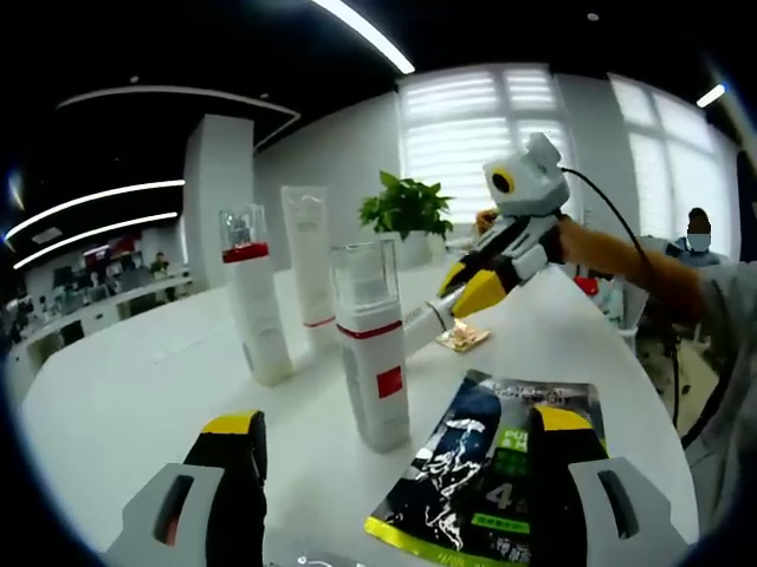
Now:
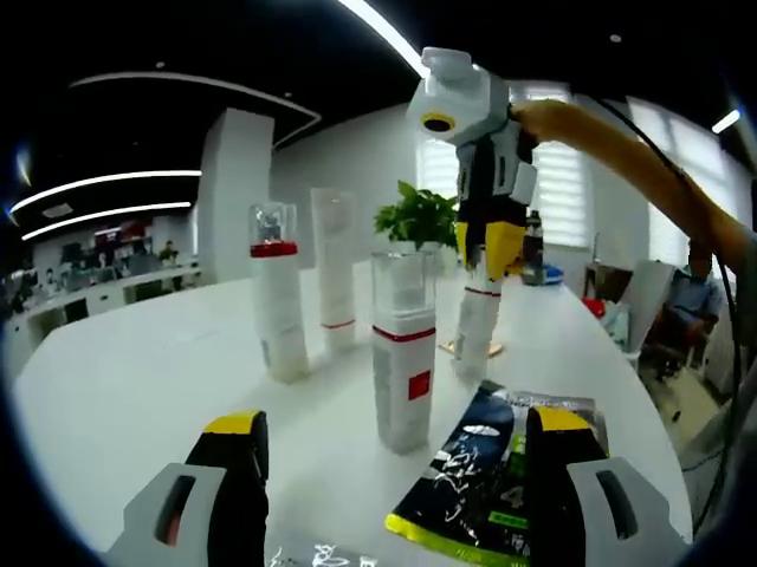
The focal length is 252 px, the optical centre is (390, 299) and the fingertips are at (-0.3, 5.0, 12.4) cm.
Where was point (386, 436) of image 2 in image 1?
[365, 435]
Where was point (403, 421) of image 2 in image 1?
[378, 419]
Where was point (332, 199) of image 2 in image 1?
[304, 196]
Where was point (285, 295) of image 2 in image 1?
[259, 297]
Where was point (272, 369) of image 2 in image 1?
[256, 372]
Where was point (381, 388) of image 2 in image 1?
[352, 387]
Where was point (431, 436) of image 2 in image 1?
[412, 433]
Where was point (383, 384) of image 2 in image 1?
[354, 382]
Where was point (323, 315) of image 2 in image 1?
[304, 314]
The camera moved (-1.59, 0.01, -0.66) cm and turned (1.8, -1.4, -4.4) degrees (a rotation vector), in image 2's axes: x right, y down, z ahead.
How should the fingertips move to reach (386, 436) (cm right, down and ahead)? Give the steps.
In image 1: (365, 435)
Lens distortion: too large to triangulate
Depth by eye ≈ 14.4 cm
Right of the camera ≈ -0.3 cm
Down from the camera ≈ 8.8 cm
Offset = (right, down, depth) − fingertips = (-0.3, 8.8, 14.4) − (-0.3, 5.0, 12.4) = (0.0, 3.8, 2.0) cm
Between the fingers? no
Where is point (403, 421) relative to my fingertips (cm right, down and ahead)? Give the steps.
In image 1: (378, 419)
Lens distortion: too large to triangulate
Depth by eye ≈ 13.2 cm
Right of the camera ≈ 0.7 cm
Down from the camera ≈ 7.0 cm
Offset = (right, down, depth) − fingertips = (0.7, 7.0, 13.2) − (-0.3, 5.0, 12.4) = (1.0, 2.0, 0.8) cm
Between the fingers? no
